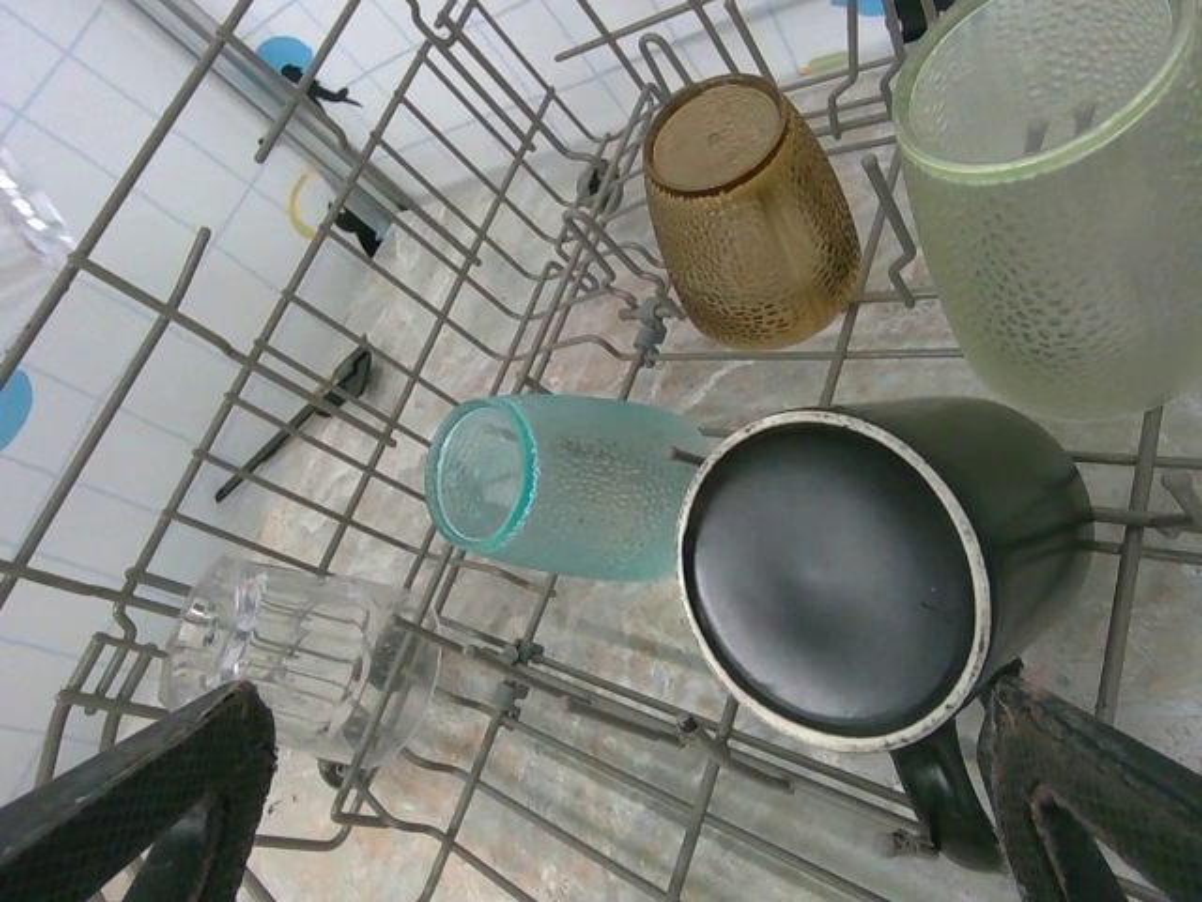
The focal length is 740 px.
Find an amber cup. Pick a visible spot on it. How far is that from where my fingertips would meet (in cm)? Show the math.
Where the fingertips would meet: pixel (624, 720), depth ≈ 9.5 cm
Amber cup: pixel (754, 224), depth ≈ 23.5 cm
Ahead = object depth - fingertip depth = 23.5 - 9.5 = 14.0 cm
Right of the fingertips ≈ 4.5 cm
Down from the fingertips ≈ -10.7 cm
Total distance = sqrt(ahead^2 + right^2 + down^2) = sqrt(14.0^2 + 4.5^2 + (-10.7)^2) = 18.2 cm
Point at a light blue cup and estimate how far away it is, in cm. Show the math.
Pixel: (556, 483)
Opposite edges: (549, 572), (576, 397)
Apparent size = sqrt((576 - 549)^2 + (572 - 397)^2) = 177 px
True size ≈ 6.4 cm
Distance from the camera = focal length * true size / apparent size = 740 * 6.4 / 177 = 26.8 cm
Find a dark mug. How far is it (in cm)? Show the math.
Pixel: (878, 553)
Opposite edges: (679, 546), (1023, 647)
Apparent size = sqrt((1023 - 679)^2 + (647 - 546)^2) = 359 px
True size ≈ 8.3 cm
Distance from the camera = focal length * true size / apparent size = 740 * 8.3 / 359 = 17.1 cm
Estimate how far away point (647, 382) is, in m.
0.417
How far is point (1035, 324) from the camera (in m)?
0.190
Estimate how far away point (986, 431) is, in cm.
18.4
